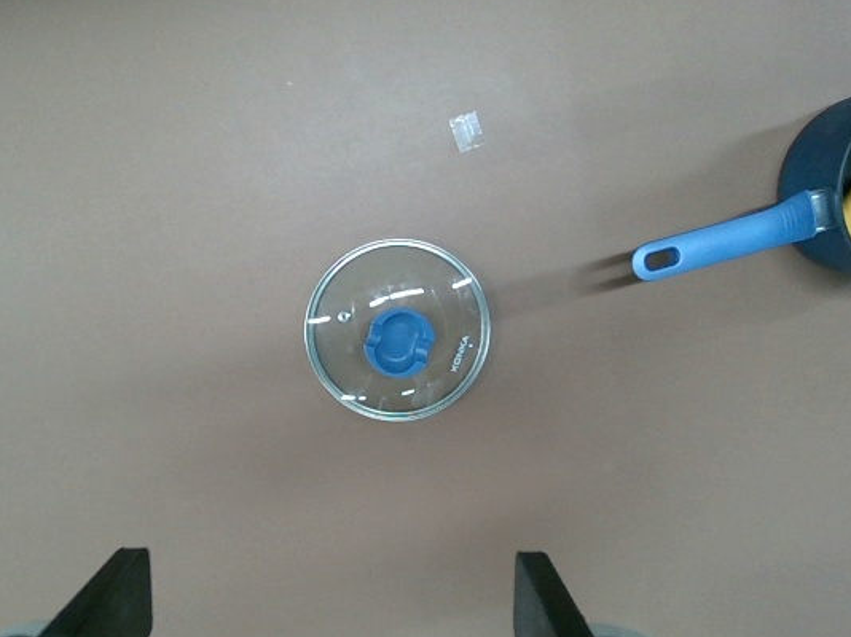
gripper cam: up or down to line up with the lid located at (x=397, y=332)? up
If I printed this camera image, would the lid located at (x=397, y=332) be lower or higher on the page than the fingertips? higher
